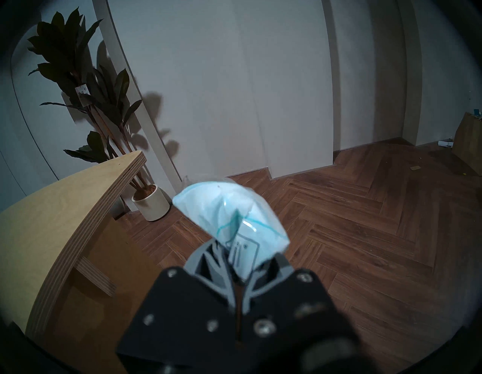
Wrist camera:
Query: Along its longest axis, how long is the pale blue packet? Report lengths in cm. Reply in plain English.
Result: The actual length of the pale blue packet is close to 5.9 centimeters.
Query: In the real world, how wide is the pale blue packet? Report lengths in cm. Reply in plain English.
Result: The true width of the pale blue packet is 3.5 centimeters.
